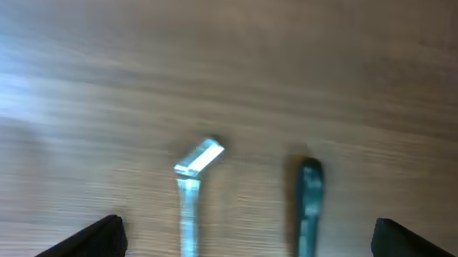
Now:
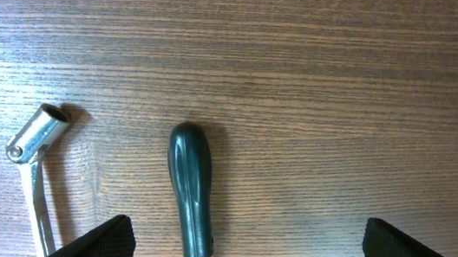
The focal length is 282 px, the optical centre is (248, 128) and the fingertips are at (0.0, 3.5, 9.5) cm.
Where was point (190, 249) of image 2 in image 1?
[302, 253]
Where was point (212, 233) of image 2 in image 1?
[317, 241]
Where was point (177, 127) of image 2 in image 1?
[302, 160]
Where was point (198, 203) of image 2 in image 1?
[313, 219]
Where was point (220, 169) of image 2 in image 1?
[322, 193]
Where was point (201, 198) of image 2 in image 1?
[315, 215]
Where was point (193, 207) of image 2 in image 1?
[310, 221]
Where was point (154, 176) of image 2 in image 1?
[273, 195]
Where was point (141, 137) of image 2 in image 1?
[268, 165]
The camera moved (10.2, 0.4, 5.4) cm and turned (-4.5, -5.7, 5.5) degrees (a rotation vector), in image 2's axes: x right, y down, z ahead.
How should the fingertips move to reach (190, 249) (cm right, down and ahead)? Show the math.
Same point in image 1: (302, 253)
Lens distortion: small
With the camera's turn undone = (302, 253) rotated by (4.5, 5.7, -5.5) degrees = (340, 223)
Disparity in x = 340 - 190 = 150 px
Pixels from centre = 340 - 248 = 92 px
Depth = (focal length * move right - pixels from centre * move ahead) / disparity = (282 * 10.2 - 92 * 5.4) / 150 = (2876.4 - 496.8) / 150 = 2379.6 / 150 = 15.9 cm
Right of the camera = (x - centre x) * depth / focal length = (190 - 248) * 15.9 / 282 = -3.3 cm
Down from the camera = (y - centre y) * depth / focal length = (249 - 128) * 15.9 / 282 = 6.8 cm
Offset = (right, down, depth) - fingertips = (-3.3, 6.8, 15.9) - (0.0, 3.5, 9.5) = (-3.3, 3.3, 6.4) cm
Would the fingertips close on that exact spot? no
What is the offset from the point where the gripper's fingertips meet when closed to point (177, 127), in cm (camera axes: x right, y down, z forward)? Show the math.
Same point in image 1: (302, 160)
Lens distortion: small
With the camera's turn undone = (302, 160) rotated by (4.5, 5.7, -5.5) degrees = (333, 131)
Disparity in x = 333 - 177 = 156 px
Pixels from centre = 333 - 248 = 85 px
Depth = (focal length * move right - pixels from centre * move ahead) / disparity = (282 * 10.2 - 85 * 5.4) / 156 = (2876.4 - 459) / 156 = 2417.4 / 156 = 15.5 cm
Right of the camera = (x - centre x) * depth / focal length = (177 - 248) * 15.5 / 282 = -3.9 cm
Down from the camera = (y - centre y) * depth / focal length = (127 - 128) * 15.5 / 282 = -0.1 cm
Offset = (right, down, depth) - fingertips = (-3.9, -0.1, 15.5) - (0.0, 3.5, 9.5) = (-3.9, -3.6, 6.0) cm
Would the fingertips close on that exact spot? no
